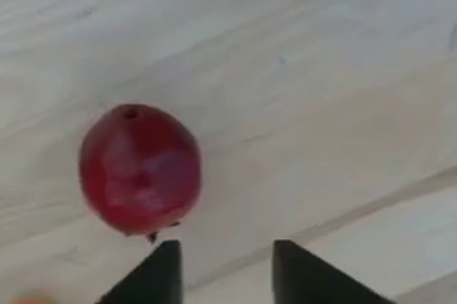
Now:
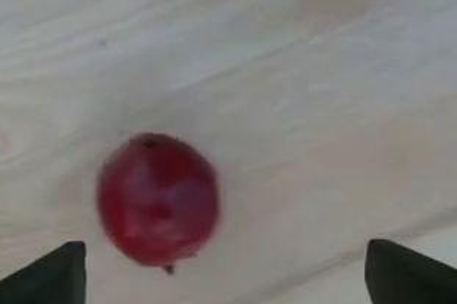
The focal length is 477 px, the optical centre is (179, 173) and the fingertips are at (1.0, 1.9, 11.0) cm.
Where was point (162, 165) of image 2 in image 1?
[143, 136]
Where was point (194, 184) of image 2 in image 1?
[176, 154]
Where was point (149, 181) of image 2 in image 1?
[130, 152]
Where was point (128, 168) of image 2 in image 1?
[109, 139]
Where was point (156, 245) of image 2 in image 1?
[138, 214]
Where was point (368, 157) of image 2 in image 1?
[349, 126]
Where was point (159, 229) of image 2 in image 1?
[141, 199]
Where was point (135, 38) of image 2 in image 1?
[117, 9]
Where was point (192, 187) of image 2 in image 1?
[174, 157]
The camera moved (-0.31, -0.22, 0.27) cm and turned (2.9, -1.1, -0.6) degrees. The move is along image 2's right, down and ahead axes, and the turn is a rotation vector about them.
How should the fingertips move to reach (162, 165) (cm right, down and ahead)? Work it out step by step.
Same point in image 1: (143, 136)
Lens distortion: small
With the camera's turn undone = (143, 136) rotated by (-2.9, 1.1, 0.6) degrees = (153, 160)
Shift in x = 153 - 162 = -9 px, too small to triangulate
Depth by eye ≈ 16.3 cm
Right of the camera = (x - centre x) × depth / focal length = (162 - 179) × 16.3 / 477 = -0.6 cm
Down from the camera = (y - centre y) × depth / focal length = (165 - 173) × 16.3 / 477 = -0.3 cm
Offset = (right, down, depth) - fingertips = (-0.6, -0.3, 16.3) - (1.0, 1.9, 11.0) = (-1.6, -2.2, 5.3) cm
Is that point where the fingertips would close? no
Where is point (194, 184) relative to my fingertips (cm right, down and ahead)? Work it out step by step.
Same point in image 1: (176, 154)
Lens distortion: small
With the camera's turn undone = (176, 154) rotated by (-2.9, 1.1, 0.6) degrees = (185, 178)
Shift in x = 185 - 194 = -9 px, too small to triangulate
Depth by eye ≈ 16.6 cm
Right of the camera = (x - centre x) × depth / focal length = (194 - 179) × 16.6 / 477 = 0.5 cm
Down from the camera = (y - centre y) × depth / focal length = (184 - 173) × 16.6 / 477 = 0.4 cm
Offset = (right, down, depth) - fingertips = (0.5, 0.4, 16.6) - (1.0, 1.9, 11.0) = (-0.5, -1.5, 5.6) cm
Is that point where the fingertips would close? no
